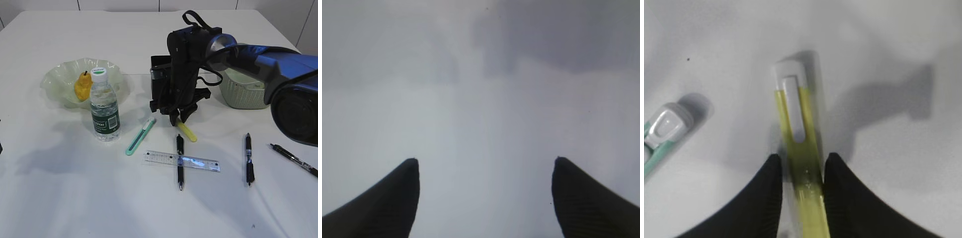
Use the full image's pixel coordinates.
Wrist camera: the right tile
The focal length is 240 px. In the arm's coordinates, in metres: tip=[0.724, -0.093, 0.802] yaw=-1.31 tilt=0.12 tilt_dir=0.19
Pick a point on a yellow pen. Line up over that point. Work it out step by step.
Yellow pen: at (801, 163)
Spot straight below the gripper: (801, 160)
Error right in the picture ≈ 0.000 m
Error up in the picture ≈ 0.001 m
Picture right, in the arm's axes = (cos(yaw), sin(yaw)) = (cos(-1.31), sin(-1.31)) = (0.258, -0.966)
Picture up, in the arm's axes = (-sin(yaw), cos(yaw)) = (0.966, 0.258)
Move = error right × picture right + error up × picture up = 0.000 × (0.258, -0.966) + 0.001 × (0.966, 0.258) = (0.001, 0.000) m
New position = tip + move = (0.724, -0.093) + (0.001, 0.000) = (0.725, -0.093) m
Length of the move = √(0.001² + 0.000²) = 0.001 m
Lined up to begin with (within 0.02 m)? 0.001 < 0.02, so yes
